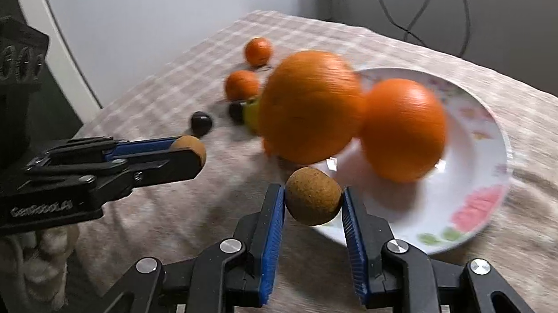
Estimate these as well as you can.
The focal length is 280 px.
Question: Need the closer of the small orange fruit located at (241, 83) and the large orange located at (312, 108) to the camera.
Answer: The large orange.

Question: How broad is the large orange located at (312, 108)?
Answer: 6.9 cm.

